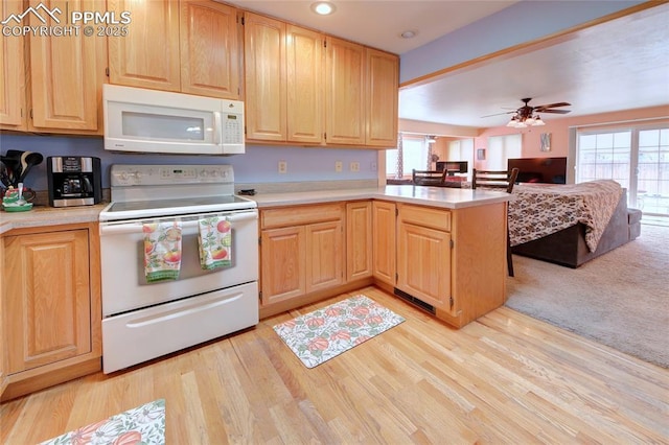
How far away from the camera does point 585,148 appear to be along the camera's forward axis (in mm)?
7453

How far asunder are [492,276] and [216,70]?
250 centimetres

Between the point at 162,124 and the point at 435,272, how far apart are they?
6.71ft

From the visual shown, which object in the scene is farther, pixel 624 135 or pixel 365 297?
pixel 624 135

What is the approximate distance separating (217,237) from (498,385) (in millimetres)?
1695

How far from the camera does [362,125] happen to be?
2.98 meters

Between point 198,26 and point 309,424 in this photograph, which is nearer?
point 309,424

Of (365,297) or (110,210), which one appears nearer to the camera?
(110,210)

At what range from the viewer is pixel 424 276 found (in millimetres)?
2326

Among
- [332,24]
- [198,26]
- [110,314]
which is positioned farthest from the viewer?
[332,24]

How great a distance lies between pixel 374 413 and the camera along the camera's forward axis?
4.70 ft

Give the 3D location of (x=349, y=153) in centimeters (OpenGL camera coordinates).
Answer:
(16, 72, -327)

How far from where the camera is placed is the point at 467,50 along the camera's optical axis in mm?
2551

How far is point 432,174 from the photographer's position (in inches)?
181

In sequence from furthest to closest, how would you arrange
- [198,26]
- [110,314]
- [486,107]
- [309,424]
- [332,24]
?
[486,107]
[332,24]
[198,26]
[110,314]
[309,424]

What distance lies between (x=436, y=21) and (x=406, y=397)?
2.66 metres

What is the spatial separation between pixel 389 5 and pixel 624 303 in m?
2.94

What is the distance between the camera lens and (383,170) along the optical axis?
3580 mm

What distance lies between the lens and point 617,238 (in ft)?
13.8

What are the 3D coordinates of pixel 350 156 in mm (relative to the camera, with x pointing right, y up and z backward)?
(168, 690, -3279)

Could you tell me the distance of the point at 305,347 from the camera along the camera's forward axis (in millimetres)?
1954

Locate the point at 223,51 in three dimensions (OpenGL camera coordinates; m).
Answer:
(-0.78, 1.19, -2.21)

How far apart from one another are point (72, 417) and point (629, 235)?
249 inches
